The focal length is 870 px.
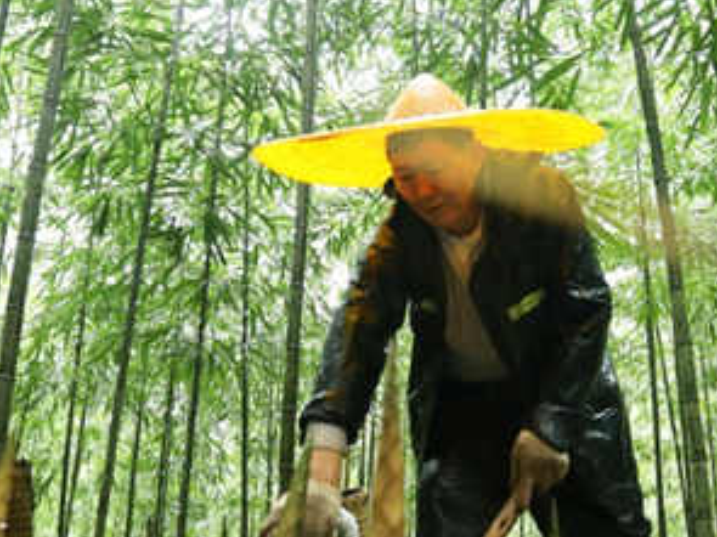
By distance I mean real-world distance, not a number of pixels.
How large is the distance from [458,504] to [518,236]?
2.56ft

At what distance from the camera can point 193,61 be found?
5.69 metres

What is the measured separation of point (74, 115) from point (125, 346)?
1.43 metres

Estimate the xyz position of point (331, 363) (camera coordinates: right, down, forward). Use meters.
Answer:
(-0.06, 0.26, 2.40)

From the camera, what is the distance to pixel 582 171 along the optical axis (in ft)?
16.5

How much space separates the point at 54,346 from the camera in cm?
816

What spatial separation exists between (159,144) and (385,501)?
4.27 metres

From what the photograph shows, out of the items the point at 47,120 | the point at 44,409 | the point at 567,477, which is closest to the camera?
the point at 567,477

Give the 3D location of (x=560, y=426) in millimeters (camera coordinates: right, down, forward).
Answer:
(508, 395, 2101)

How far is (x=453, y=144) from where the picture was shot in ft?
7.64

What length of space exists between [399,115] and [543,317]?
679 millimetres

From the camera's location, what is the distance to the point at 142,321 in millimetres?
6774

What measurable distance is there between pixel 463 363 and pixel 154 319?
4771 mm

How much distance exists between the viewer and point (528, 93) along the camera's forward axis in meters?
4.38

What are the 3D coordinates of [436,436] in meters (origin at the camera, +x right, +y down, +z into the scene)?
(0.24, 0.50, 2.53)

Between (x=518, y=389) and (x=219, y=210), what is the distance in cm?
414

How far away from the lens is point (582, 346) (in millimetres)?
2213

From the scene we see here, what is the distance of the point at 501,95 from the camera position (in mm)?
4421

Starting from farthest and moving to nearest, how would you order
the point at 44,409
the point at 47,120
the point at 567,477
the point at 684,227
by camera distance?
the point at 44,409 > the point at 684,227 > the point at 47,120 > the point at 567,477

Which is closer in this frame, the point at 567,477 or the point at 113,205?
the point at 567,477

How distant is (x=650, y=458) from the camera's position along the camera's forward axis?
10.8 metres

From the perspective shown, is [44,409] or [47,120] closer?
[47,120]

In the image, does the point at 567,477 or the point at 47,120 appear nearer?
the point at 567,477
